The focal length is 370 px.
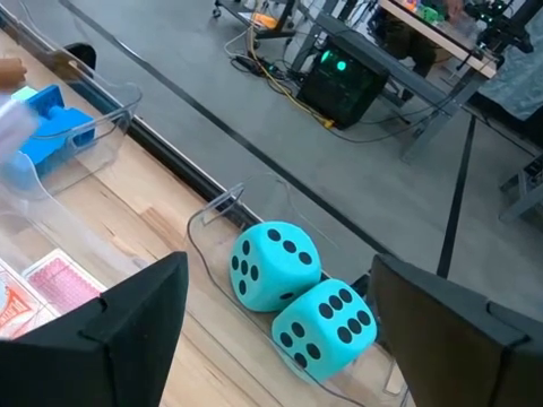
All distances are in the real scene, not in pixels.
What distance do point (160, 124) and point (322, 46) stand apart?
4.931 feet

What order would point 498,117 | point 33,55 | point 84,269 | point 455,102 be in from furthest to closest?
point 498,117 → point 455,102 → point 33,55 → point 84,269

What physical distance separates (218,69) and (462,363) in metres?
2.887

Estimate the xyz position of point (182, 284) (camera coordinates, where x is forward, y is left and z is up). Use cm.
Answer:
(9.7, 2.4, -2.2)

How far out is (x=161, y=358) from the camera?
0.083m

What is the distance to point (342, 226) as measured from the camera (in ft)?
6.922

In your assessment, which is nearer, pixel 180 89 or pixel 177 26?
pixel 180 89

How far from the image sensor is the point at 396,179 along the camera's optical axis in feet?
9.155

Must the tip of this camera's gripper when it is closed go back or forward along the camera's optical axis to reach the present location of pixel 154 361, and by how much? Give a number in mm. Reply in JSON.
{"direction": "back", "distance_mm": 32}

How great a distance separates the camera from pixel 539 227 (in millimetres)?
3337

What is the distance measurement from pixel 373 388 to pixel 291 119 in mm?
2416

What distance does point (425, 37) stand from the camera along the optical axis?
2.749 metres

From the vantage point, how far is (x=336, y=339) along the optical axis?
1.192ft

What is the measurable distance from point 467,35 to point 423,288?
317.2 centimetres

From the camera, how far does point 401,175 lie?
2871 mm

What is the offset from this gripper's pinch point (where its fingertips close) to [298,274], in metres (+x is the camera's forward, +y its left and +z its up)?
(0.288, -0.025, -0.057)

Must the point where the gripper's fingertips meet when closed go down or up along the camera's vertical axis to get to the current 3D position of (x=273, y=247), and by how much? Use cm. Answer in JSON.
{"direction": "down", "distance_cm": 2.9}

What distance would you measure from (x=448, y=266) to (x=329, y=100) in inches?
57.25

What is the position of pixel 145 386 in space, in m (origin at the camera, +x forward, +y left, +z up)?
(0.073, 0.026, -0.038)

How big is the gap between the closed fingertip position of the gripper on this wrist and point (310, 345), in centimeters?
29.7

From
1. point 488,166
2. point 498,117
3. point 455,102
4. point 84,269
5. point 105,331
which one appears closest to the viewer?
point 105,331

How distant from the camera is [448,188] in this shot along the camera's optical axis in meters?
3.090

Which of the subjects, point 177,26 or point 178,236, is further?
point 177,26

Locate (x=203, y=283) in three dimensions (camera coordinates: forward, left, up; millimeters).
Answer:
(434, 82, -95)

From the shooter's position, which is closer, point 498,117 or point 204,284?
point 204,284

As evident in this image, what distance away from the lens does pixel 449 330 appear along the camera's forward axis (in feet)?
0.243

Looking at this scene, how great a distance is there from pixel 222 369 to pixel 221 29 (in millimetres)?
3331
